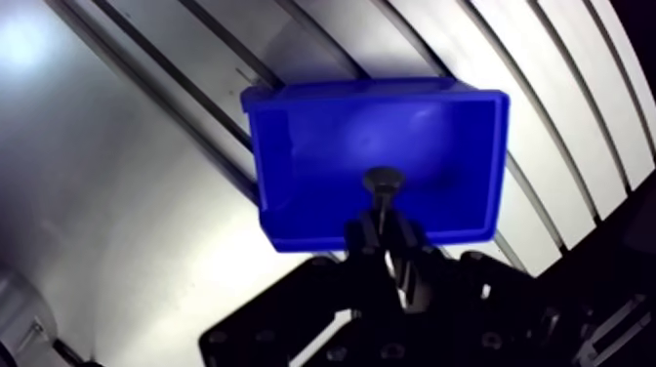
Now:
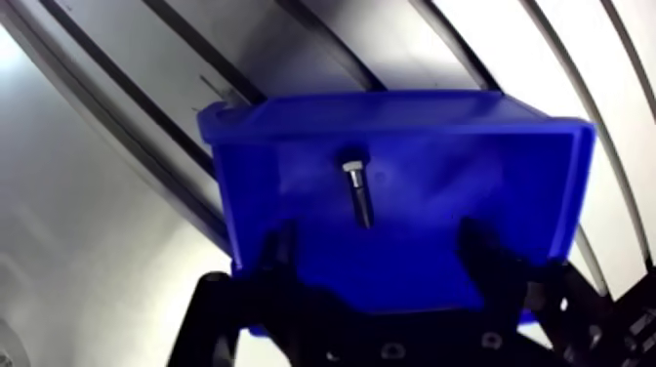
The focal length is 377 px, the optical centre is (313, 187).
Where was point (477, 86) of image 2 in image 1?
[436, 74]
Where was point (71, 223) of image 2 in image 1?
[121, 186]
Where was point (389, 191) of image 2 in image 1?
[374, 151]
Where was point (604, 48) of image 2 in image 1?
[536, 42]
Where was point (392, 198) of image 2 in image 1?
[377, 156]
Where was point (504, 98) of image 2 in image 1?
[456, 82]
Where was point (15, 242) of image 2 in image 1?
[62, 209]
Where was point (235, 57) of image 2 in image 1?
[262, 55]
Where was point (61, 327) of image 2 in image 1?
[97, 285]
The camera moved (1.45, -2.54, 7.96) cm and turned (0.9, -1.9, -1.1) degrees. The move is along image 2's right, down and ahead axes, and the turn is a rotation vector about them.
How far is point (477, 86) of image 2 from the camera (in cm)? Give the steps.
In image 1: (436, 74)
Lens distortion: too large to triangulate
Depth by eye: about 18.6 cm
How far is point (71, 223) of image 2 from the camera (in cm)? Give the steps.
In image 1: (121, 186)
Lens distortion: too large to triangulate
Depth by eye: about 23.3 cm
